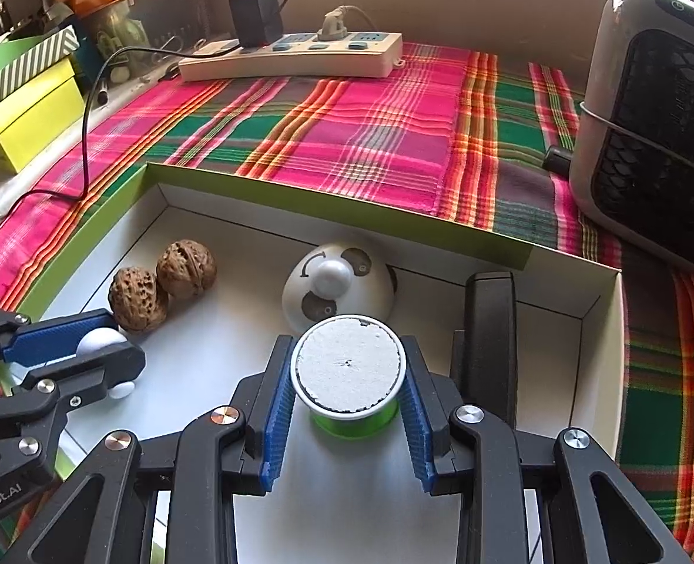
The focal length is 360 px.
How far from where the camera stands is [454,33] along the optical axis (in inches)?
14.29

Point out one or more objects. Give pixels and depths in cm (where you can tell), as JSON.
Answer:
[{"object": "white dome-shaped gadget", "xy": [339, 284], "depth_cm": 12.9}, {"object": "grey fan heater", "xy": [679, 130]}, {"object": "black charger", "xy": [255, 17], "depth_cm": 28.7}]

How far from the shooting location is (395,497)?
0.105m

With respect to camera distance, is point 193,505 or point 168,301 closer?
point 193,505

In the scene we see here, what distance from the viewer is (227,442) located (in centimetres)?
7.4

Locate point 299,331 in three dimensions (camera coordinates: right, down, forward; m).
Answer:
(-0.018, 0.018, 0.135)

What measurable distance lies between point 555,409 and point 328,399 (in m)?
0.086

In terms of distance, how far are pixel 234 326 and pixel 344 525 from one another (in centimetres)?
9.2

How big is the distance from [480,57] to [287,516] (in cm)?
41.0

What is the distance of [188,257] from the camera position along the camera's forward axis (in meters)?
0.145

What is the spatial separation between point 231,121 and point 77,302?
18.6cm

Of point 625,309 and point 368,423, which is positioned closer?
point 368,423

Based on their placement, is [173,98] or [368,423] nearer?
[368,423]

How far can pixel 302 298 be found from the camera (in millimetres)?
132

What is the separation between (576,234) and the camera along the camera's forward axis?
161 mm

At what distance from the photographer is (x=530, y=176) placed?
190mm

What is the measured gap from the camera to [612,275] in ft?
0.349

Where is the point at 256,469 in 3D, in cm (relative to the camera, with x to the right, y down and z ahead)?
(-1.9, 4.1, 6.9)
